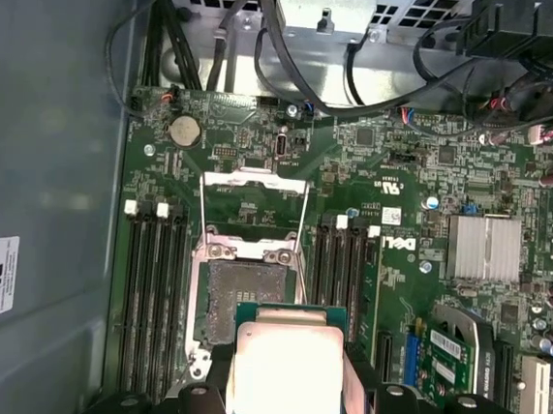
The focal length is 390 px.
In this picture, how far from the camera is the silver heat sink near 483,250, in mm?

~257 millimetres

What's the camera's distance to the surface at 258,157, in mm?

~262 millimetres

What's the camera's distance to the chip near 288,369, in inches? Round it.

~6 inches

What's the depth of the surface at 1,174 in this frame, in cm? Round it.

~14 centimetres

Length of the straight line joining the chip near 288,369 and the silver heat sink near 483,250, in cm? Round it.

~17 centimetres

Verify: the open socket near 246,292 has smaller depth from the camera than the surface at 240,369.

no

